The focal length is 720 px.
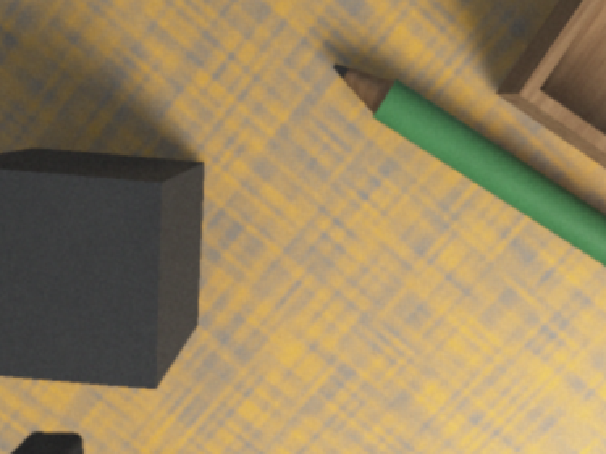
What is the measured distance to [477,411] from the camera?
239 millimetres

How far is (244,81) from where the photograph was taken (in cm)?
22.4

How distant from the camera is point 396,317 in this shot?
23.5 centimetres

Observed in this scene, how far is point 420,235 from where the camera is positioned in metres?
0.23

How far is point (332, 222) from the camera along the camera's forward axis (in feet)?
0.76

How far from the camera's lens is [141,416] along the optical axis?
247 mm

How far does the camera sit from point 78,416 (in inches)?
9.77

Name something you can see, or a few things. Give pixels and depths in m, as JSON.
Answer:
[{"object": "marker", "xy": [517, 183], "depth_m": 0.211}, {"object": "cube", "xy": [71, 265], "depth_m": 0.182}]

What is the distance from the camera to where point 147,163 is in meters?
0.21
